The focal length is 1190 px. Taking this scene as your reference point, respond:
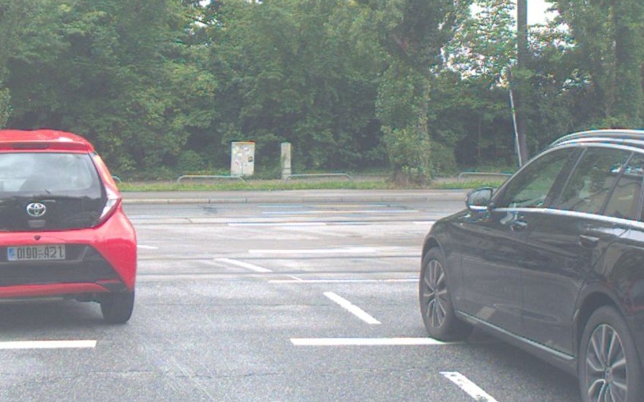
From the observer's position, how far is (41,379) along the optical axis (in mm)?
7214

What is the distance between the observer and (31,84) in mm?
36578

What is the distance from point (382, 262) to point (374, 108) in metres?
25.5

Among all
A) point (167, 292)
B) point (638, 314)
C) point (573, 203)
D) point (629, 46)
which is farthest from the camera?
point (629, 46)

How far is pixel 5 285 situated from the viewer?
27.2 ft

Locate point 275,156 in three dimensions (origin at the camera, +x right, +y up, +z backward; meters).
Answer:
(-1.60, 1.44, -40.57)

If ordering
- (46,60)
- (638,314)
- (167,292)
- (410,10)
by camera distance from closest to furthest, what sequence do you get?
(638,314), (167,292), (410,10), (46,60)

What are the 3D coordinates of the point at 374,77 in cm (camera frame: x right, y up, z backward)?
(169, 378, -3821)

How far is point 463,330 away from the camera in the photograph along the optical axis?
27.5ft

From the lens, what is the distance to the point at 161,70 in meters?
38.1

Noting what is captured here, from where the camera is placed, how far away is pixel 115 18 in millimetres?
37060

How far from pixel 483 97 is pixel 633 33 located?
16.7ft

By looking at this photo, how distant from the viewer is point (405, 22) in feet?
105

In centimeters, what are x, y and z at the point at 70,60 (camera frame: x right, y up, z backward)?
(-783, 415, -3657)

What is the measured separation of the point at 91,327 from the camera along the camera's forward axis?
8893mm

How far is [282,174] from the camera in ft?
123

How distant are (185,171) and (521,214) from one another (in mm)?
30691

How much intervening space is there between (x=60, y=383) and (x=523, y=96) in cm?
3347

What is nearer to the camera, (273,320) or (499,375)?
(499,375)

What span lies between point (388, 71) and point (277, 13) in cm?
581

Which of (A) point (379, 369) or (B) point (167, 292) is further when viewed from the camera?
(B) point (167, 292)

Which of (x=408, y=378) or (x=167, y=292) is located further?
(x=167, y=292)

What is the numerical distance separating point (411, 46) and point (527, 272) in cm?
2496
